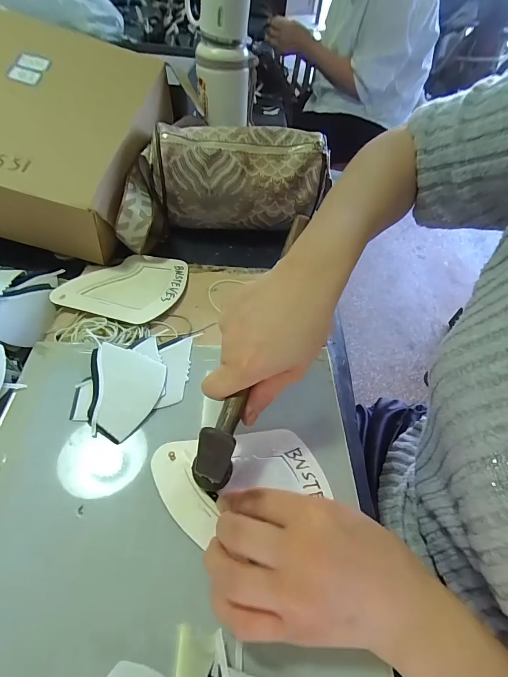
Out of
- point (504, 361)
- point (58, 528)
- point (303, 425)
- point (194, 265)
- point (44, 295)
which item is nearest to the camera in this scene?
point (504, 361)

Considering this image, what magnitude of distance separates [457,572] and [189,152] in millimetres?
503

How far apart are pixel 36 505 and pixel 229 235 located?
41.7 cm

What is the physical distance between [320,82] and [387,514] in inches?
59.73

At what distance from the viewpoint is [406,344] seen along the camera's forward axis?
1.400m

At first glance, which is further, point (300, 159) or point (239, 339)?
point (300, 159)

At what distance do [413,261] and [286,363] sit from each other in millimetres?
1671

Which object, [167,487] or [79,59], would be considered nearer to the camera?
[167,487]

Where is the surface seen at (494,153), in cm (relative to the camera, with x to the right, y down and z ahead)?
(17.1, -13.1, 24.1)

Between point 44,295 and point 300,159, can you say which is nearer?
point 44,295

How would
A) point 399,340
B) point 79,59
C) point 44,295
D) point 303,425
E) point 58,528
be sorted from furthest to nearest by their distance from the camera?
point 399,340
point 79,59
point 44,295
point 303,425
point 58,528

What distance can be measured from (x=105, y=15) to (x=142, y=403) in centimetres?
130.0

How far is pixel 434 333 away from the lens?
1.454m

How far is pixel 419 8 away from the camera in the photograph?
95.7 centimetres

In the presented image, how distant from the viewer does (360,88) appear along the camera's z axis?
1.143 meters

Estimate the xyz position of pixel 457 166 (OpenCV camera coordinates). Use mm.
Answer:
(158, -134, 263)

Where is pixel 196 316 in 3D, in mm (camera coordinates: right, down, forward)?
(-66, -26, 394)

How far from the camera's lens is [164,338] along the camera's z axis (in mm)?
369

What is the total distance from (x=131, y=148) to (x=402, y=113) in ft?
4.081

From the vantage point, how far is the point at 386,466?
0.400 meters

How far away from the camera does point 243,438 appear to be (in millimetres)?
278

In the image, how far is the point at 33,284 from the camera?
1.233 feet

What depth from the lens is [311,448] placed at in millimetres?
280
